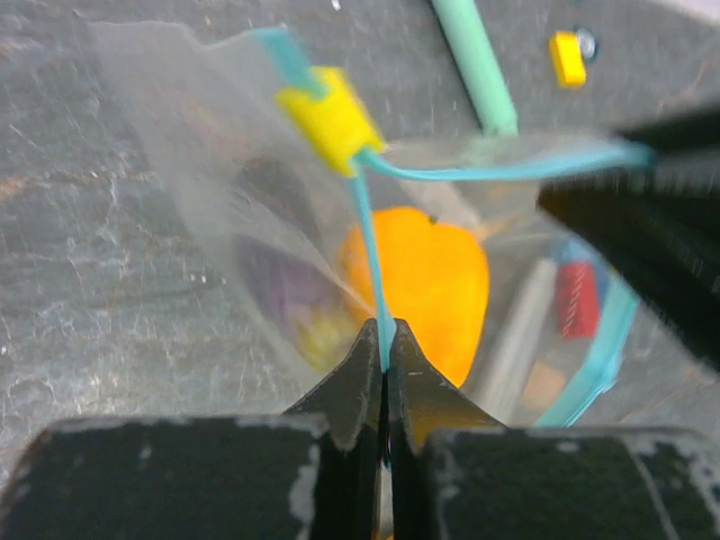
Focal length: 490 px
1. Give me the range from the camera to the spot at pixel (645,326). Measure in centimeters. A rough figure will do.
44
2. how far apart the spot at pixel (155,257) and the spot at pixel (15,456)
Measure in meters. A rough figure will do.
0.14
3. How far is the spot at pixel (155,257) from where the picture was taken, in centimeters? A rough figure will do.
34
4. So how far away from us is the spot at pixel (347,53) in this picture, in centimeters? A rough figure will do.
42
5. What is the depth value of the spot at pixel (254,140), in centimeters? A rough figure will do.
39
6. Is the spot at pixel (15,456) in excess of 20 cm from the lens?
Yes
